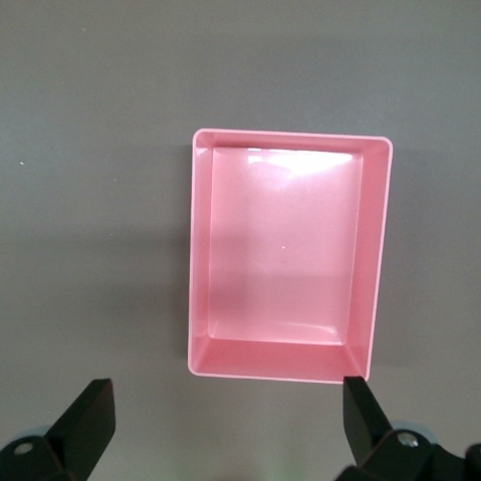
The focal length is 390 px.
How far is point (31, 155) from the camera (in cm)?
57.5
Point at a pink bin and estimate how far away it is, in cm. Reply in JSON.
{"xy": [288, 206], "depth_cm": 57.5}
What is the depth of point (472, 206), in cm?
56.5
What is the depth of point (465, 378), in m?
0.61
